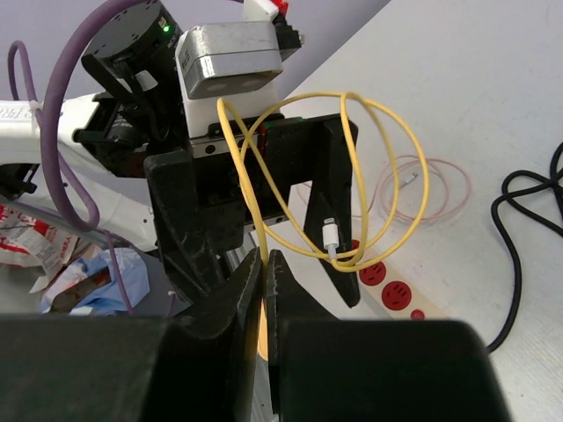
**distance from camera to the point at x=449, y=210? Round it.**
Approximately 0.46 metres.

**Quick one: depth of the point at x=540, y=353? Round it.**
Close to 0.34 metres.

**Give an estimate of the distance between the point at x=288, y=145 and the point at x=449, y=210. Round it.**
My estimate is 0.33 metres.

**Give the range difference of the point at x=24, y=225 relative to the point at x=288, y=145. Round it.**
Around 0.66 metres, I think.

